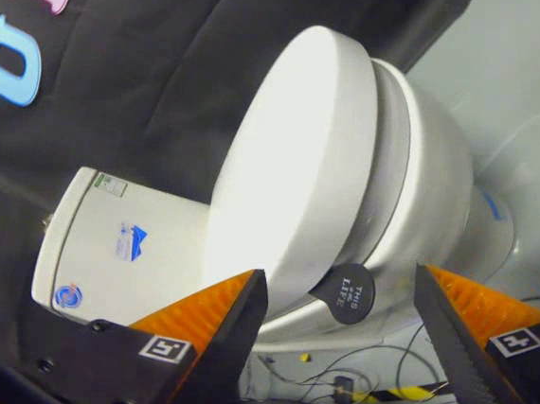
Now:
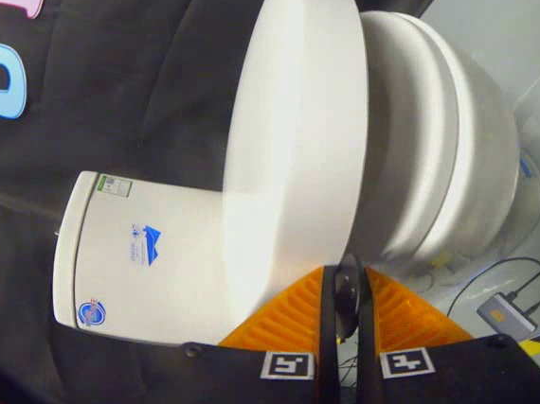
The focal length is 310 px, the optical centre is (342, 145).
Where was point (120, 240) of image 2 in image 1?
[108, 235]
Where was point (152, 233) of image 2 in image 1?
[139, 233]
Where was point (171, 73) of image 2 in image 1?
[178, 86]
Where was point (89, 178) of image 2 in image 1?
[88, 174]
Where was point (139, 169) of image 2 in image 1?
[135, 172]
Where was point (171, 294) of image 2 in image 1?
[146, 290]
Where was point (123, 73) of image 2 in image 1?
[133, 80]
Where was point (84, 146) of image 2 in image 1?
[86, 143]
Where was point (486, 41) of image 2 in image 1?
[478, 84]
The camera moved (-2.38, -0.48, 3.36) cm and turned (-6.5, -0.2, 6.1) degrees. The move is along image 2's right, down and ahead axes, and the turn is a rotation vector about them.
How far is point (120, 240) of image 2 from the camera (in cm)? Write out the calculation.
In image 1: (108, 235)
Lens distortion: too large to triangulate
Depth by eye ≈ 37.8 cm
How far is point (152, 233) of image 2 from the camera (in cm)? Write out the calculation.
In image 1: (139, 233)
Lens distortion: too large to triangulate
Depth by eye ≈ 42.0 cm
